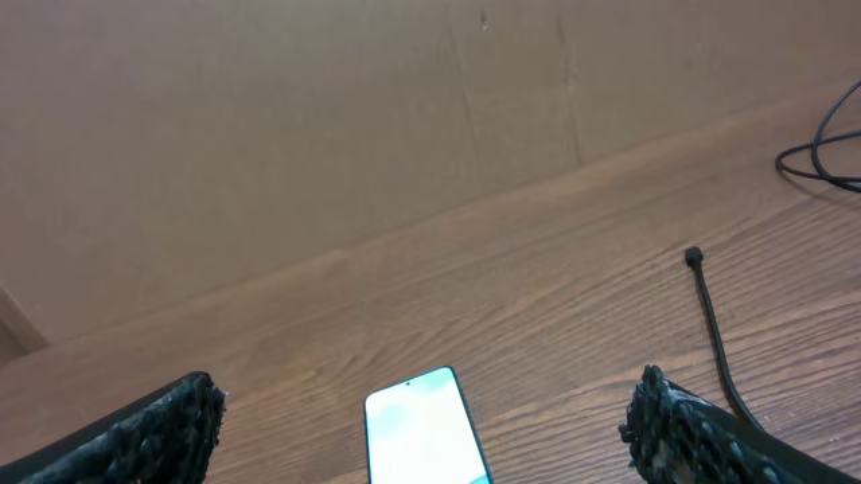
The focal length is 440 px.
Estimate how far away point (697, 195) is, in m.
0.48
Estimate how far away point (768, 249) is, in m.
0.37
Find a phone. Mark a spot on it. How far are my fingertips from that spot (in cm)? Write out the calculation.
Where the fingertips would meet: at (427, 397), depth ≈ 9.5 cm
Phone: at (423, 437), depth ≈ 29.8 cm
Forward = object depth - fingertip depth = 29.8 - 9.5 = 20.3 cm
Right of the fingertips ≈ -0.5 cm
Down from the fingertips ≈ 9.9 cm
Distance = √(forward² + right² + down²) = √(20.3² + (-0.5)² + 9.9²) = 22.6 cm
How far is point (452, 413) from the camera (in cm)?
30.9
